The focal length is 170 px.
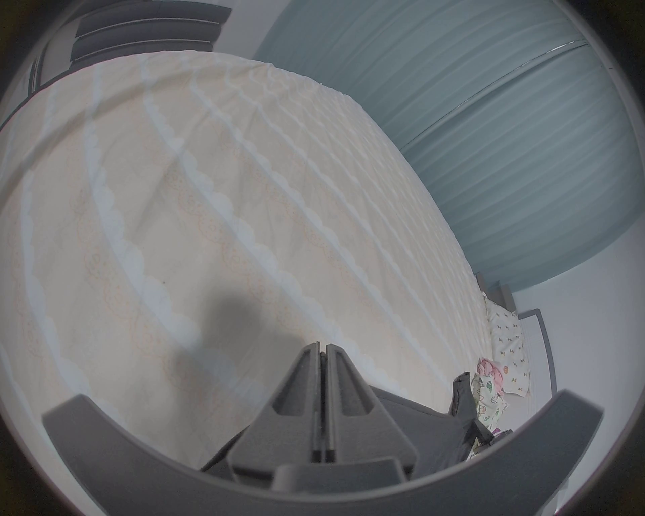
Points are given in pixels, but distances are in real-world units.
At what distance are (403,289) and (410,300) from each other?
0.084 feet

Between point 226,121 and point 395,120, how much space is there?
51.27 inches

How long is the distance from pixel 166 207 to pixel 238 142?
0.12 m

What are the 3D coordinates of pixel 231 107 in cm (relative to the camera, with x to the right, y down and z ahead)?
(-12.7, -21.3, 18.2)

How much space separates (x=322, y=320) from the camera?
0.15 meters

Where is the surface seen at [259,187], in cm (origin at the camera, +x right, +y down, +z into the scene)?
(-6.2, -7.0, 16.1)

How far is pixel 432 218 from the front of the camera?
0.62 m

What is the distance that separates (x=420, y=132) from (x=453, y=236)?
0.74 metres

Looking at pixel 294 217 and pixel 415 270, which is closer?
pixel 294 217

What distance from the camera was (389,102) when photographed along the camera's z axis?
923 mm

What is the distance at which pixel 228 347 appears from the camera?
0.321 ft

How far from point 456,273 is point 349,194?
23.17 inches

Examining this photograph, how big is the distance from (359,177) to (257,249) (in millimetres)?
262

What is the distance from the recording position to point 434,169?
1039 millimetres

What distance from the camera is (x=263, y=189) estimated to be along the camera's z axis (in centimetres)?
16.3

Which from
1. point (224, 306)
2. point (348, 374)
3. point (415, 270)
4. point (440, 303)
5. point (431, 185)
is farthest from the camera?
point (431, 185)

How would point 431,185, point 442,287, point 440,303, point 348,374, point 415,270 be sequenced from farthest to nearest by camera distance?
point 431,185
point 442,287
point 440,303
point 415,270
point 348,374

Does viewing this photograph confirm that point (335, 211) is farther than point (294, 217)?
Yes

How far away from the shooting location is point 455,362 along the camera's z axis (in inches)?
12.40

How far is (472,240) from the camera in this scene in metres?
1.16

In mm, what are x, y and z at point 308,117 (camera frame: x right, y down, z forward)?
(-29, -297, 307)

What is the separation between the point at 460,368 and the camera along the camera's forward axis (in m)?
0.32

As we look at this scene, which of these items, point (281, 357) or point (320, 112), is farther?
point (320, 112)
